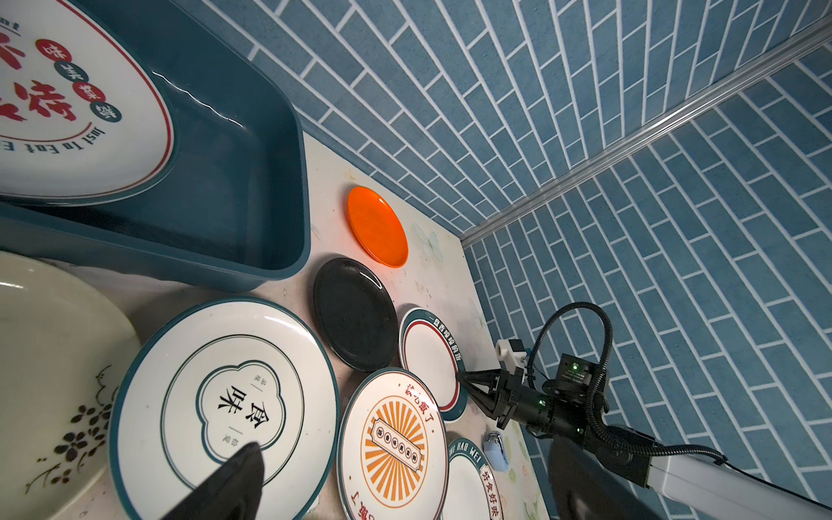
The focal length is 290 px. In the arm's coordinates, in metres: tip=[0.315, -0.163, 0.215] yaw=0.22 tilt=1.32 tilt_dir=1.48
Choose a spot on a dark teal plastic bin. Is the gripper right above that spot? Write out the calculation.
Dark teal plastic bin: at (215, 228)
Going straight down, the gripper lands at: (166, 505)
Gap right in the picture ≈ -0.055 m (measured parallel to the ground, though from here the point appears right of the landing spot)
Gap up in the picture ≈ 0.208 m
Picture right, in the arm's axes = (cos(yaw), sin(yaw)) = (cos(0.22), sin(0.22)) = (0.976, 0.218)
Picture up, in the arm's axes = (-sin(yaw), cos(yaw)) = (-0.218, 0.976)
Move = gap right × picture right + gap up × picture up = -0.055 × (0.976, 0.218) + 0.208 × (-0.218, 0.976) = (-0.099, 0.191) m
Goal = tip + move = (0.315, -0.163) + (-0.099, 0.191) = (0.216, 0.028) m
Distance to move = √((-0.099)² + 0.191²) = 0.215 m
Lined up (within 0.02 m)? 0.215 ≥ 0.02, so no
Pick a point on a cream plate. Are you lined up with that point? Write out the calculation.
Cream plate: at (226, 381)
Going straight down, the gripper lands at: (166, 505)
Gap right in the picture ≈ 0.008 m
Gap up in the picture ≈ 0.081 m
Picture right, in the arm's axes = (cos(yaw), sin(yaw)) = (cos(0.22), sin(0.22)) = (0.976, 0.218)
Picture up, in the arm's axes = (-sin(yaw), cos(yaw)) = (-0.218, 0.976)
Move = gap right × picture right + gap up × picture up = 0.008 × (0.976, 0.218) + 0.081 × (-0.218, 0.976) = (-0.010, 0.081) m
Goal = tip + move = (0.315, -0.163) + (-0.010, 0.081) = (0.305, -0.082) m
Distance to move = √((-0.010)² + 0.081²) = 0.082 m
Lined up (within 0.02 m)? 0.082 ≥ 0.02, so no
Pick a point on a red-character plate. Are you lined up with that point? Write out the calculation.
Red-character plate: at (88, 143)
Going straight down, the gripper lands at: (166, 505)
Gap right in the picture ≈ -0.153 m
Gap up in the picture ≈ 0.203 m
Picture right, in the arm's axes = (cos(yaw), sin(yaw)) = (cos(0.22), sin(0.22)) = (0.976, 0.218)
Picture up, in the arm's axes = (-sin(yaw), cos(yaw)) = (-0.218, 0.976)
Move = gap right × picture right + gap up × picture up = -0.153 × (0.976, 0.218) + 0.203 × (-0.218, 0.976) = (-0.194, 0.165) m
Goal = tip + move = (0.315, -0.163) + (-0.194, 0.165) = (0.121, 0.002) m
Distance to move = √((-0.194)² + 0.165²) = 0.255 m
Lined up (within 0.02 m)? 0.255 ≥ 0.02, so no
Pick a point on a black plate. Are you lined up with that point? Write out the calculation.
Black plate: at (353, 309)
Going straight down, the gripper lands at: (166, 505)
Gap right in the picture ≈ 0.127 m
Gap up in the picture ≈ 0.212 m
Picture right, in the arm's axes = (cos(yaw), sin(yaw)) = (cos(0.22), sin(0.22)) = (0.976, 0.218)
Picture up, in the arm's axes = (-sin(yaw), cos(yaw)) = (-0.218, 0.976)
Move = gap right × picture right + gap up × picture up = 0.127 × (0.976, 0.218) + 0.212 × (-0.218, 0.976) = (0.078, 0.235) m
Goal = tip + move = (0.315, -0.163) + (0.078, 0.235) = (0.393, 0.072) m
Distance to move = √(0.078² + 0.235²) = 0.248 m
Lined up (within 0.02 m)? 0.248 ≥ 0.02, so no
